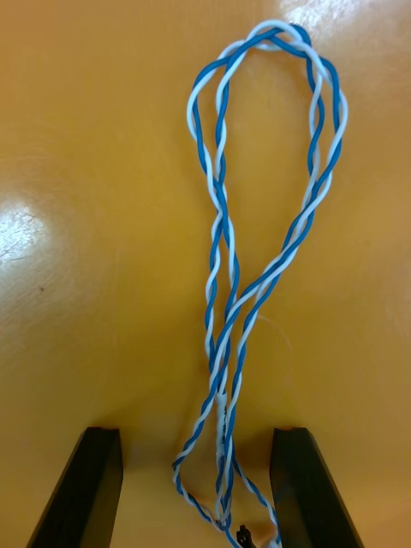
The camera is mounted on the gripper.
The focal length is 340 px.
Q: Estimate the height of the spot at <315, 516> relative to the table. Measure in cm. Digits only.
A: 2.8
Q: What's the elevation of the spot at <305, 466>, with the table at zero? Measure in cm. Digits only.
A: 1.6
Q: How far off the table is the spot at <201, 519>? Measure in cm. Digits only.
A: 0.0
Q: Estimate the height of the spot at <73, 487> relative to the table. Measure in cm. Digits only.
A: 2.2
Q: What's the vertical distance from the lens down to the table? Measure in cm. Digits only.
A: 7.9
